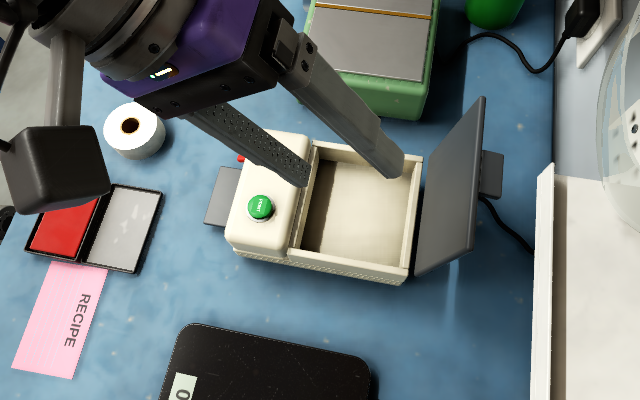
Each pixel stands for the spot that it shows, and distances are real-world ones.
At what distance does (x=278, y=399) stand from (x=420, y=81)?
39.3cm

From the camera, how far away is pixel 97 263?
547 millimetres

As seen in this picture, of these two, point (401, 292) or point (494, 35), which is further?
point (494, 35)

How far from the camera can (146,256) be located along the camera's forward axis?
55.0 centimetres

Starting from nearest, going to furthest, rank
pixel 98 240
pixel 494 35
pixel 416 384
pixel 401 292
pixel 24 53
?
1. pixel 416 384
2. pixel 401 292
3. pixel 98 240
4. pixel 494 35
5. pixel 24 53

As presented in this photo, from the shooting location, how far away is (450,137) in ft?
1.419

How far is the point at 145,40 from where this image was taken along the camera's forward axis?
0.161 metres

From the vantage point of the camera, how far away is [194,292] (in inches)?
20.90

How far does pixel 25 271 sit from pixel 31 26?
0.489 m

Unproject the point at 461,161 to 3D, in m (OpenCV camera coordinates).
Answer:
(0.124, -0.034, 0.386)

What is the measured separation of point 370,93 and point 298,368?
33.3 cm

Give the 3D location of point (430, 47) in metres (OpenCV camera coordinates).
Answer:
(0.138, -0.190, 0.549)

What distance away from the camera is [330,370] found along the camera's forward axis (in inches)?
18.69

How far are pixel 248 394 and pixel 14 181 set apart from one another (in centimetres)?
39.5

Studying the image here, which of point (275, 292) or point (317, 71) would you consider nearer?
point (317, 71)

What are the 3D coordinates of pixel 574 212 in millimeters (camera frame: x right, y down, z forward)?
(153, 8, 266)

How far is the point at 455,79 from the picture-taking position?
2.027ft

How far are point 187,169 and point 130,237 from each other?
4.44 inches

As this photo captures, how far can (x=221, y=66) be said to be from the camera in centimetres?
17.8

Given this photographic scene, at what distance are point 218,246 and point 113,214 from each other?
0.482ft

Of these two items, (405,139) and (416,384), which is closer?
(416,384)

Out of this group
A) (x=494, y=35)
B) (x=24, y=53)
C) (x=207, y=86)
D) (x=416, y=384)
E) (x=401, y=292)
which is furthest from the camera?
(x=24, y=53)

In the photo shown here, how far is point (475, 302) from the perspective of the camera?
509mm
